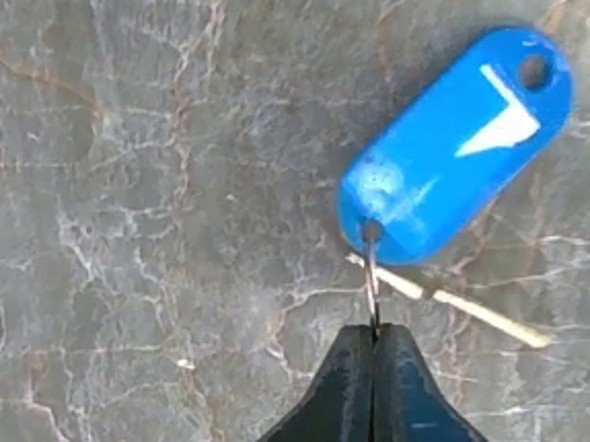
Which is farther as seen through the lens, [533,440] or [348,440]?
[533,440]

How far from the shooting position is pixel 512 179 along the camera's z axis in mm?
164

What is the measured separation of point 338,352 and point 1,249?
91mm

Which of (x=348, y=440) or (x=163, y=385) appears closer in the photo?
(x=348, y=440)

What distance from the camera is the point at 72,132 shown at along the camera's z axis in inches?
6.84

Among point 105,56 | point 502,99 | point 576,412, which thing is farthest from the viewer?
point 576,412

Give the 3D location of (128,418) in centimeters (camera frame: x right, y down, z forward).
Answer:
(-3.7, 4.5, 20.6)

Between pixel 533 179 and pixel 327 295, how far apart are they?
0.048 metres

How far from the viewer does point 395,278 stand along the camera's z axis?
0.178 metres

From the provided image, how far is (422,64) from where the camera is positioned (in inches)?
6.16

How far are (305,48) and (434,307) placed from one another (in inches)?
2.33

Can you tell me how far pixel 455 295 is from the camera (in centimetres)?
17.8

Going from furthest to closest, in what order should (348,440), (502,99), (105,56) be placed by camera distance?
(105,56) > (502,99) > (348,440)

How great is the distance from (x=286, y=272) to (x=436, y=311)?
32 millimetres

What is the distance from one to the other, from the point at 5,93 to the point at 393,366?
0.095m

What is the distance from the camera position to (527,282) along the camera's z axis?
0.572 feet

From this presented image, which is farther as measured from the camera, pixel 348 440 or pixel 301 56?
pixel 301 56

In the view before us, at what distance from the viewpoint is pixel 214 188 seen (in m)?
0.175

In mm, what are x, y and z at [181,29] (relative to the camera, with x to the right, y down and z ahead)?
(-19, -34, 160)

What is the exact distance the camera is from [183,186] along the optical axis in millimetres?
175

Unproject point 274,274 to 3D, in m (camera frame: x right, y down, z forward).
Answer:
(-0.004, 0.011, 0.182)

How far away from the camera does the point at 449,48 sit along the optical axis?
0.506ft

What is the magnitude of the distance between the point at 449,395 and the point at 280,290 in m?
0.044
